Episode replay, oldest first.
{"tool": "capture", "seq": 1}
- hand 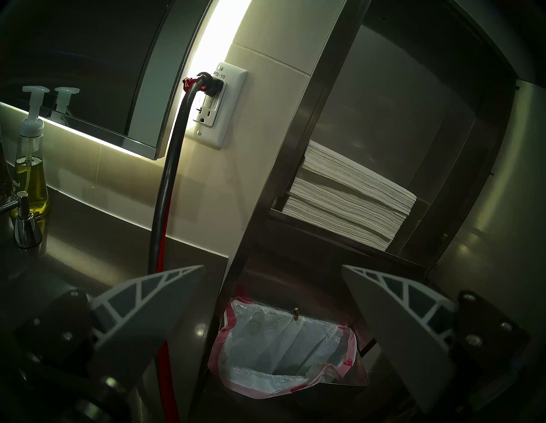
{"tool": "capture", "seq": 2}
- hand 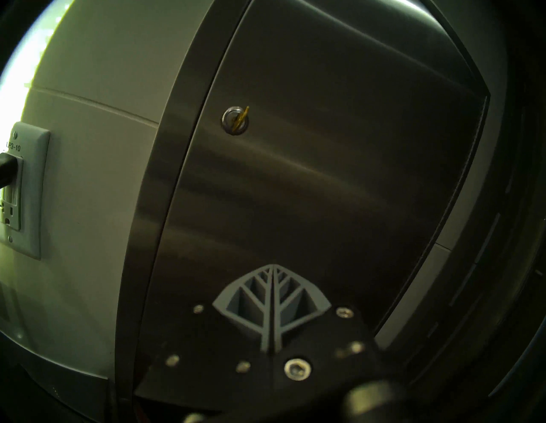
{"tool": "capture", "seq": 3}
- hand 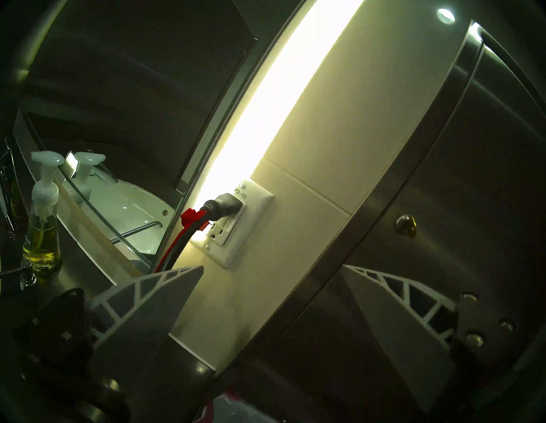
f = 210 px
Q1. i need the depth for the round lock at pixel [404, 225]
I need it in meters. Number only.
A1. 0.188

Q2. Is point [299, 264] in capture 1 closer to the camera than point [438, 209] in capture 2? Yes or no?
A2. no

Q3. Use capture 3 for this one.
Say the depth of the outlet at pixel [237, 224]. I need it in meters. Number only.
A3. 0.223

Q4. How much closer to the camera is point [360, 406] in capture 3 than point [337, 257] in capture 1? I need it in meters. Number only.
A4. 0.242

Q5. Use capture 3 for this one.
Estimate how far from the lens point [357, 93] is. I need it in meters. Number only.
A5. 0.181

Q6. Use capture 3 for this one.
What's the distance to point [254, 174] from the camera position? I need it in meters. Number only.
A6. 0.212

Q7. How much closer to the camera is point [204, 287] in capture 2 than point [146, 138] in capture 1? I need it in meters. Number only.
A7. 0.047

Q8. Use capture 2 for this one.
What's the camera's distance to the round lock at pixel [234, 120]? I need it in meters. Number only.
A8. 0.157

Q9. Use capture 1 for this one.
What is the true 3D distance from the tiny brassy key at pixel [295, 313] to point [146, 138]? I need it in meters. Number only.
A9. 0.521

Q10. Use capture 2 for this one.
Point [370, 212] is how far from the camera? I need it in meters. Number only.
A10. 0.242

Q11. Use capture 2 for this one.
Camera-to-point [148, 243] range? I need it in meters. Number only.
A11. 0.164

